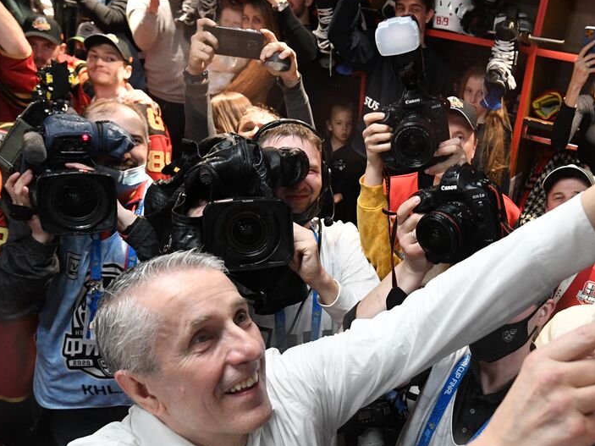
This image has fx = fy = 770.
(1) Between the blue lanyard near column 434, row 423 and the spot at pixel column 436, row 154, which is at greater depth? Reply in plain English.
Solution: That would be the spot at pixel column 436, row 154.
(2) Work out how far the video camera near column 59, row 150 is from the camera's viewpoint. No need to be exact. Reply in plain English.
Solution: Approximately 1.6 meters.
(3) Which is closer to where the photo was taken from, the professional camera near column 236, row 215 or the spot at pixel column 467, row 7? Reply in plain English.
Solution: The professional camera near column 236, row 215 is closer to the camera.
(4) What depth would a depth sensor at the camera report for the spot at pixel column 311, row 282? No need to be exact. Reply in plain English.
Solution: That's 1.7 meters.
